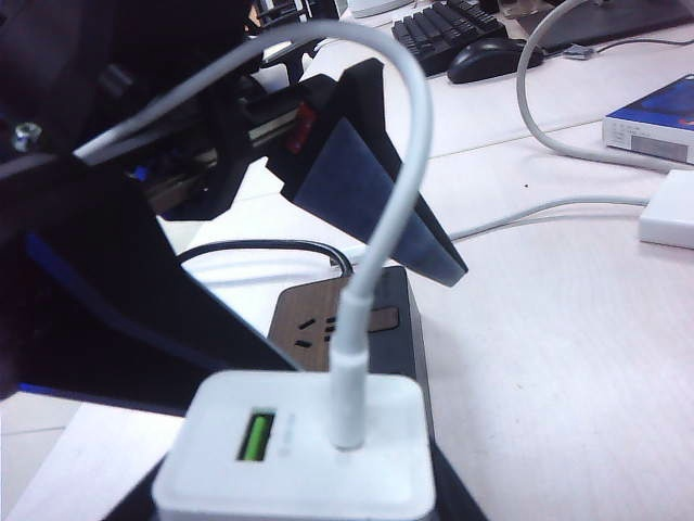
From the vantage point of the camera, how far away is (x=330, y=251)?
0.320 metres

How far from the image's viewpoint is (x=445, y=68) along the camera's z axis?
671mm

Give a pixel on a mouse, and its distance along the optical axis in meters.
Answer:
(495, 61), 0.583 meters

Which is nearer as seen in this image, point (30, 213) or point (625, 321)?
point (30, 213)

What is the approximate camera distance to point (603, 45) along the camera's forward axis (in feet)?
1.912

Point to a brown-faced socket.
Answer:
[335,321]

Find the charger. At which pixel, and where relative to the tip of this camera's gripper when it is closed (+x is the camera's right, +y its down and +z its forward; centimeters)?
(313, 422), offset (0.2, -0.8, -0.8)

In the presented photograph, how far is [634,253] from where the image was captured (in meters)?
0.265

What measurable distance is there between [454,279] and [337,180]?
0.057 meters

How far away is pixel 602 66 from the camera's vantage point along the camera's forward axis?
20.53 inches

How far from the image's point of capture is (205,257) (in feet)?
1.315

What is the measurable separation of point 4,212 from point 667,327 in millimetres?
243

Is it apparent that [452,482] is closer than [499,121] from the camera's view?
Yes

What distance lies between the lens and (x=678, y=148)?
32.1 cm

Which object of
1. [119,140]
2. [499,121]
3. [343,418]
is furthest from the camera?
[499,121]

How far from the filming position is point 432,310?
27.1 centimetres

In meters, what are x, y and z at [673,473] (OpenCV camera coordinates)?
(0.109, 0.073, 0.167)

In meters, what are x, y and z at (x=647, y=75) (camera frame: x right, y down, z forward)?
(0.278, -0.173, 0.467)

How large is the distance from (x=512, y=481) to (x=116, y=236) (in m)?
0.159

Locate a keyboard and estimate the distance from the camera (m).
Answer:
(454, 28), 0.712 m

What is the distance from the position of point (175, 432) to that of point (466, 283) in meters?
0.174
